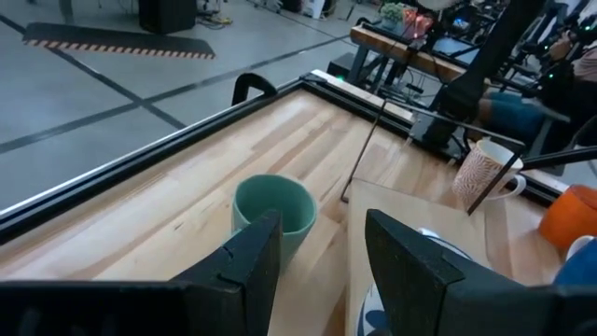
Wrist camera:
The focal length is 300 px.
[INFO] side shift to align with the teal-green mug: Left by 2 inches.
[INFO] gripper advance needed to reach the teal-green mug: 9 inches.
